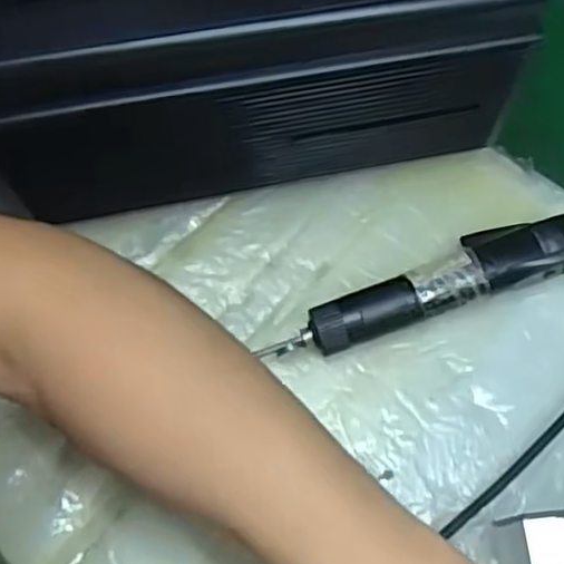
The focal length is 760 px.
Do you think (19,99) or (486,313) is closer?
(19,99)

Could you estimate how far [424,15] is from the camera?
1.292 feet

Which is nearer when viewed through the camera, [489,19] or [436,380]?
[489,19]

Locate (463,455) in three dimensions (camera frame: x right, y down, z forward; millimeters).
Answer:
(116, 108, 500)

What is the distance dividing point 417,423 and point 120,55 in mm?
296

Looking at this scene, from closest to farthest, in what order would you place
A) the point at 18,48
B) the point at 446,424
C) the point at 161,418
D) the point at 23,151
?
the point at 161,418 < the point at 18,48 < the point at 23,151 < the point at 446,424

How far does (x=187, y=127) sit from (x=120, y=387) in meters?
0.177

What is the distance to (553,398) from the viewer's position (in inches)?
19.71

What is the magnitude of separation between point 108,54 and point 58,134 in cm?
6.2

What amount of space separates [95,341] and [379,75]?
0.218 meters

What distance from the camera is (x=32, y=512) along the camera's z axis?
1.644 feet

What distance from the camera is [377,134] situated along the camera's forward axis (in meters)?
0.483

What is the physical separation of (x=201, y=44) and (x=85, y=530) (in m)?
0.302

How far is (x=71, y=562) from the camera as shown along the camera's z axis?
490 millimetres

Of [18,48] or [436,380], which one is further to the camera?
[436,380]

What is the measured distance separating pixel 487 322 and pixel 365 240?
10.4cm

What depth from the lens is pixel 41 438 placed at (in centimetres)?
51.5

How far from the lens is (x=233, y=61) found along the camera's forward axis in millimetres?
398

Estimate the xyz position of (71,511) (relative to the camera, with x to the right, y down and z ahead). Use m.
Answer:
(-0.127, 0.135, 0.496)

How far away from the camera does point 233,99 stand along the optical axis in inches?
16.57

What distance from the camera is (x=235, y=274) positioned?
21.51 inches

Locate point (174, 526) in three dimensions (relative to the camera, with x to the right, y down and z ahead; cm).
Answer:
(-6.4, 14.4, 49.2)

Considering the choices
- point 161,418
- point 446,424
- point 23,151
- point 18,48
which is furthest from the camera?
point 446,424
